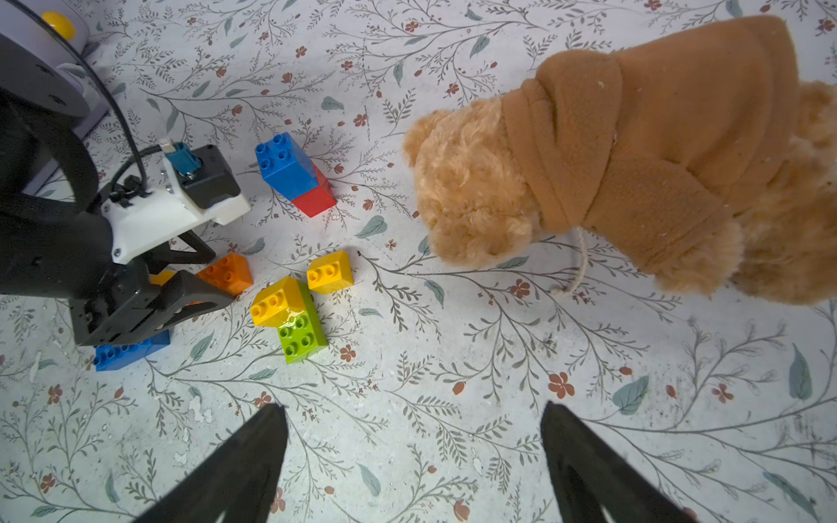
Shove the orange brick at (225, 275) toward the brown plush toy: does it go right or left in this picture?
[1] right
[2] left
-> 1
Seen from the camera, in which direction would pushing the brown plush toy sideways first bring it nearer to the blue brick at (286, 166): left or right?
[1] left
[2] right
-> 1
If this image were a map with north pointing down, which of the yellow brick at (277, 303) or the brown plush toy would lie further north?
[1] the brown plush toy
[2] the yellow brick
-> 2
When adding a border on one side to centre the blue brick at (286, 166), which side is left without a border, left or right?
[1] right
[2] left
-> 1
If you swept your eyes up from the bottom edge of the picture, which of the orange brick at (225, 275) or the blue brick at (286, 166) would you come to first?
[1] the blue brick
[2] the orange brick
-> 2
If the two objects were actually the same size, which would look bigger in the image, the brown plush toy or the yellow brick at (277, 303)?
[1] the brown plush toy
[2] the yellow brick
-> 1
